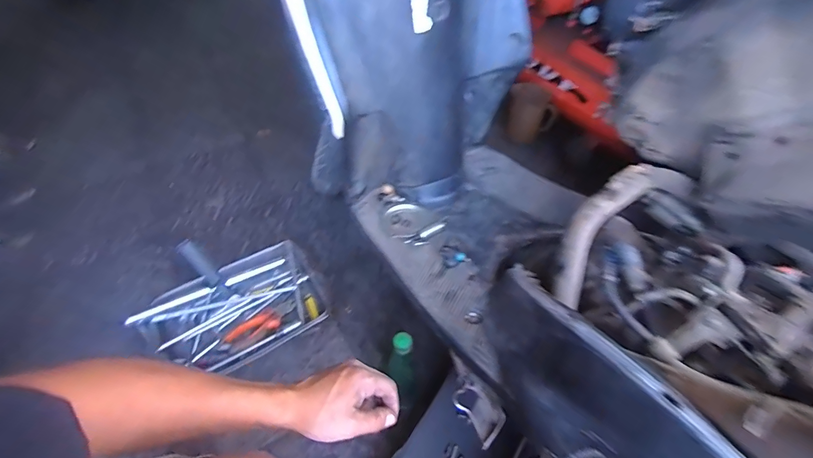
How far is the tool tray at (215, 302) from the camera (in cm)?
84.5
